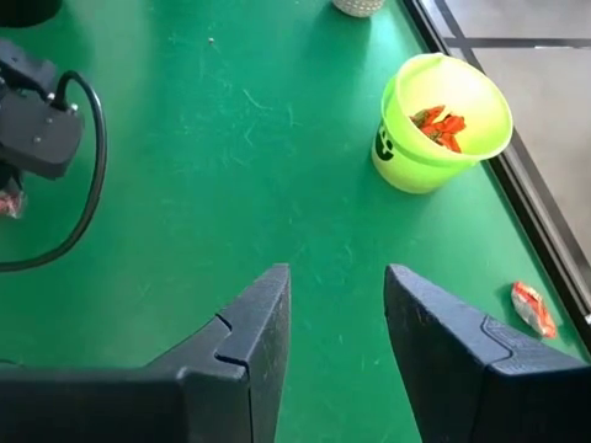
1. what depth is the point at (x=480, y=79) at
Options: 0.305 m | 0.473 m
0.473 m
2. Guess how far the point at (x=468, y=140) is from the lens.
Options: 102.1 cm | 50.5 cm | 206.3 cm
50.5 cm
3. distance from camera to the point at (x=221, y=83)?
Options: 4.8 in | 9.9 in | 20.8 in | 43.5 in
20.8 in
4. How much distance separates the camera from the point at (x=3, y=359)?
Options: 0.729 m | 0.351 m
0.351 m
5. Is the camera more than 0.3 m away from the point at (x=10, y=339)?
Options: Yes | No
Yes
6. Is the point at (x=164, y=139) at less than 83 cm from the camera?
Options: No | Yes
Yes
